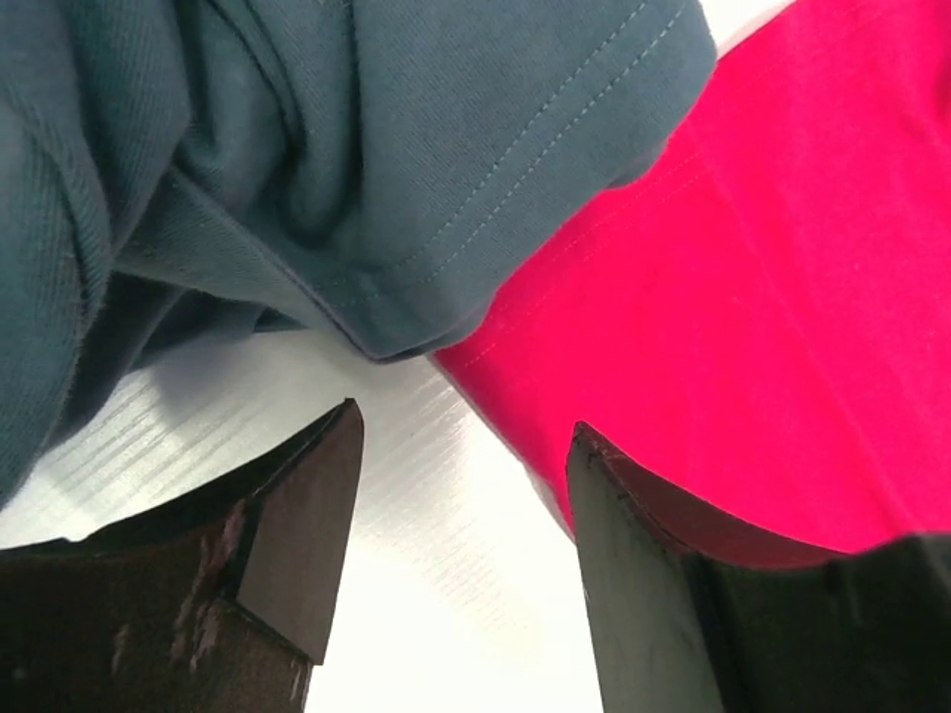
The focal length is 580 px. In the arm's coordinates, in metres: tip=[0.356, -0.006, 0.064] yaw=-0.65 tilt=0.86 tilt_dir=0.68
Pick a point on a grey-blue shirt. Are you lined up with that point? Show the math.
Grey-blue shirt: pixel (297, 165)
Where the gripper would land if it went straight down: (420, 412)
Offset right in the picture: about -0.037 m
Offset up in the picture: about 0.059 m
Picture right, in the arm's axes = (cos(yaw), sin(yaw)) = (cos(-0.65), sin(-0.65)) = (0.796, -0.605)
Picture up, in the arm's axes = (-sin(yaw), cos(yaw)) = (0.605, 0.796)
Move = offset right * picture right + offset up * picture up = -0.037 * (0.796, -0.605) + 0.059 * (0.605, 0.796) = (0.006, 0.069) m
Target = tip + move = (0.356, -0.006) + (0.006, 0.069) = (0.362, 0.063) m
Length of the move = sqrt(0.006^2 + 0.069^2) = 0.069 m
Lined up (within 0.02 m)? 0.069 >= 0.02, so no
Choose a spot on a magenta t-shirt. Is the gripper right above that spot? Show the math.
Magenta t-shirt: pixel (774, 281)
Where the gripper would land if it went straight down: (420, 412)
Offset right in the picture: about 0.138 m
Offset up in the picture: about 0.048 m
Picture right, in the arm's axes = (cos(yaw), sin(yaw)) = (cos(-0.65), sin(-0.65)) = (0.796, -0.605)
Picture up, in the arm's axes = (-sin(yaw), cos(yaw)) = (0.605, 0.796)
Move = offset right * picture right + offset up * picture up = 0.138 * (0.796, -0.605) + 0.048 * (0.605, 0.796) = (0.139, -0.045) m
Target = tip + move = (0.356, -0.006) + (0.139, -0.045) = (0.495, -0.051) m
Length of the move = sqrt(0.139^2 + (-0.045)^2) = 0.146 m
Lined up (within 0.02 m)? 0.146 >= 0.02, so no
